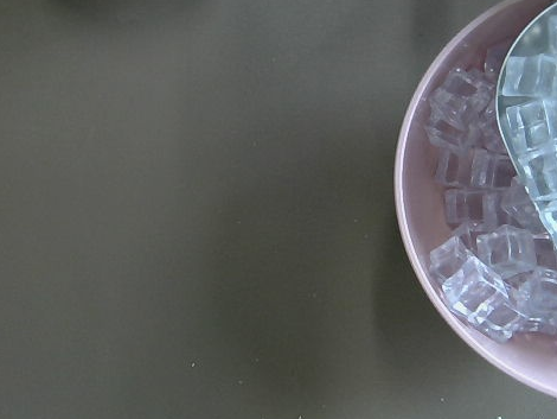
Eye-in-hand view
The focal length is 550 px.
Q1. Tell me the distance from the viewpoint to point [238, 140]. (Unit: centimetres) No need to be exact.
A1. 36

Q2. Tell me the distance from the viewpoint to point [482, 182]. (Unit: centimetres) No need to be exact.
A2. 31

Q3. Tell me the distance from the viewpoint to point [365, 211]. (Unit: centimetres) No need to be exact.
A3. 35

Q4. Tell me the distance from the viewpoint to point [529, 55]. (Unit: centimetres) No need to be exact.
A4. 26

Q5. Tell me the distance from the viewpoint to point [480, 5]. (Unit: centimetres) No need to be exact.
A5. 36

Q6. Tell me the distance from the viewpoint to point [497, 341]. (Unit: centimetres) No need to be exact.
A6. 28

